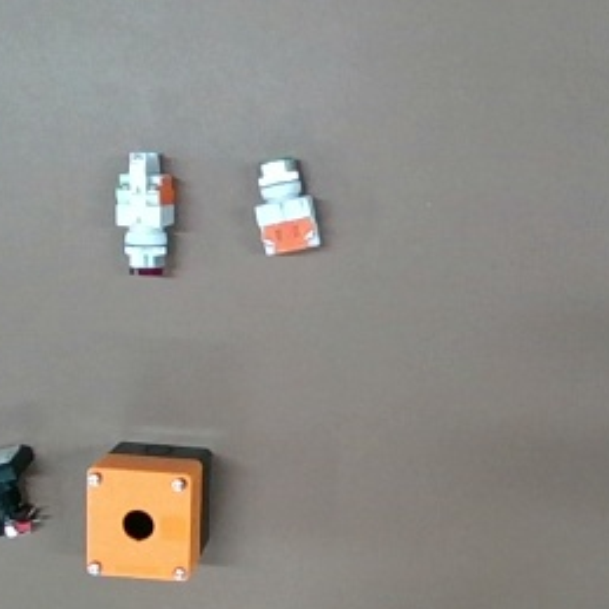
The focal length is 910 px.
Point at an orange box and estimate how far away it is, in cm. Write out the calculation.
Location: (146, 490)
Opposite edges: (89, 509), (206, 513)
Size in pixels = √((206 - 89)² + (513 - 509)²) = 117 px
Actual size ≈ 7.9 cm
Distance = focal length · actual size / size in pixels = 910 · 7.9 / 117 = 61.4 cm
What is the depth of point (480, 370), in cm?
65.8
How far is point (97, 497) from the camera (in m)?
0.617
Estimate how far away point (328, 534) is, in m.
0.684
